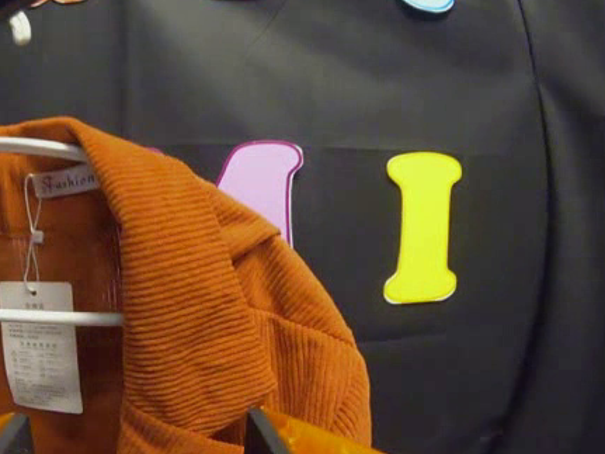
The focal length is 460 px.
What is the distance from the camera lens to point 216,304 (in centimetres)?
20.7

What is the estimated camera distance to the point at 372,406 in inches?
30.76

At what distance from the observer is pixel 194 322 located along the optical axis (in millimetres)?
196

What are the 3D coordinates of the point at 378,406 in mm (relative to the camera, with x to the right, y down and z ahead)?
(171, 375, 786)

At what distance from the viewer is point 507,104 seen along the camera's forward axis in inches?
33.40

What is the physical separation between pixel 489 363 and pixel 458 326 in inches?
5.80

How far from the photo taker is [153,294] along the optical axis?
0.187 m

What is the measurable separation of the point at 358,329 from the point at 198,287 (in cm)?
60.3

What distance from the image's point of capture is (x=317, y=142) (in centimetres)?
73.7

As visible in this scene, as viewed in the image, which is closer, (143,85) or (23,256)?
(23,256)

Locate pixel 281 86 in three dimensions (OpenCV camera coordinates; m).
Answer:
(-0.024, -0.270, 0.738)

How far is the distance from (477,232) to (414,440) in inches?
18.86

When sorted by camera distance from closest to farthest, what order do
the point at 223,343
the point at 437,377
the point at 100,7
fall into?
the point at 223,343 → the point at 100,7 → the point at 437,377

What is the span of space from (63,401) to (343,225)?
0.579 metres

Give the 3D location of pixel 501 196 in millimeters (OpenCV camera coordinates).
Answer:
(407, -62, 826)

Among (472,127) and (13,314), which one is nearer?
(13,314)

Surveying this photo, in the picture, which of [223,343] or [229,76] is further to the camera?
[229,76]

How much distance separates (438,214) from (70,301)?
0.689 m

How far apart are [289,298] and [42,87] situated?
2.176 feet

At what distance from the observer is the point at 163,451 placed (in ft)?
0.582

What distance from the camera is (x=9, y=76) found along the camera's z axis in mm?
616

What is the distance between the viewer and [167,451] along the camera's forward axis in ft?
0.582

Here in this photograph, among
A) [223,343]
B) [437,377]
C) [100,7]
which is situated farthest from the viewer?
[437,377]
